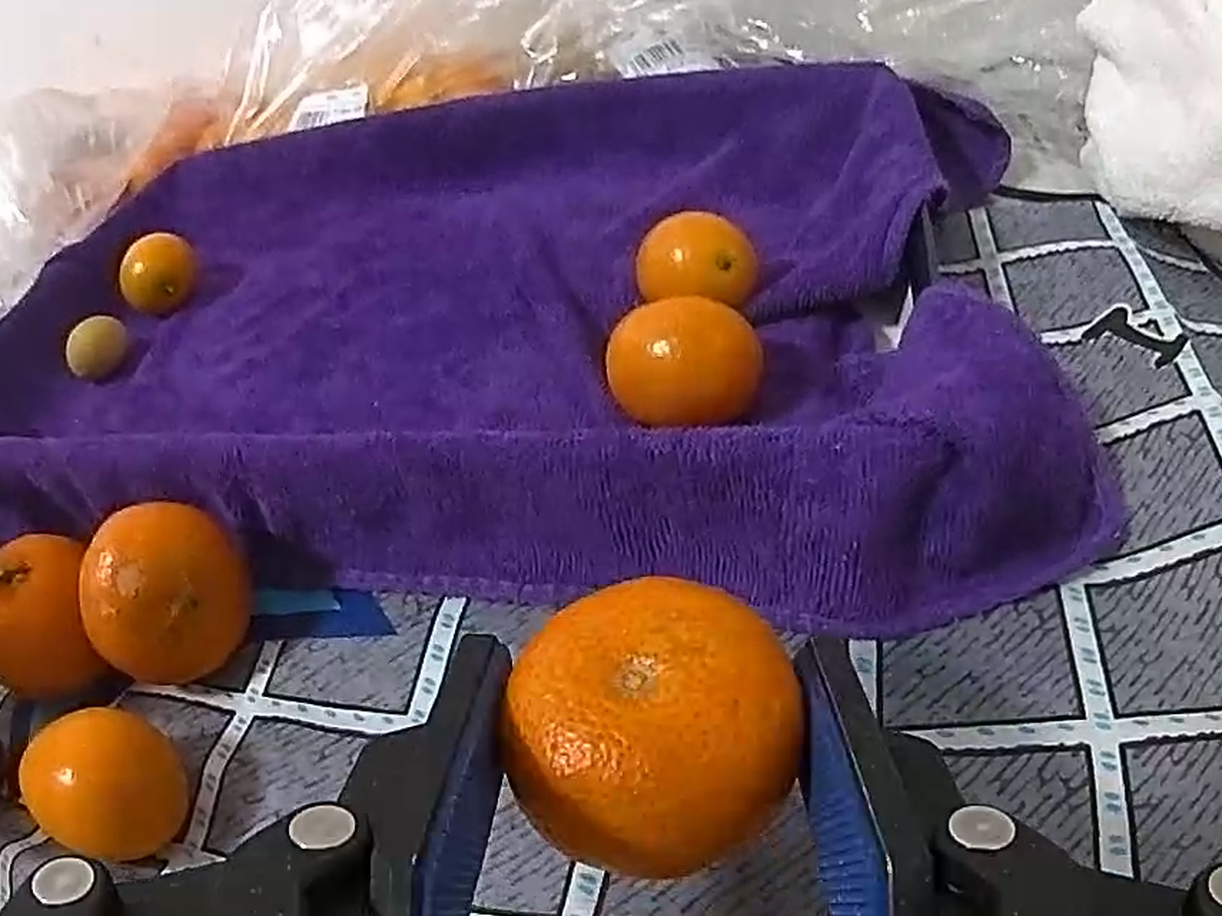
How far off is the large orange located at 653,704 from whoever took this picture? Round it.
Close to 0.10 m.
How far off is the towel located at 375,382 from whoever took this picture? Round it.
Close to 0.25 m.
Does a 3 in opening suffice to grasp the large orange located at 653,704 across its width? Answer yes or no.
Yes
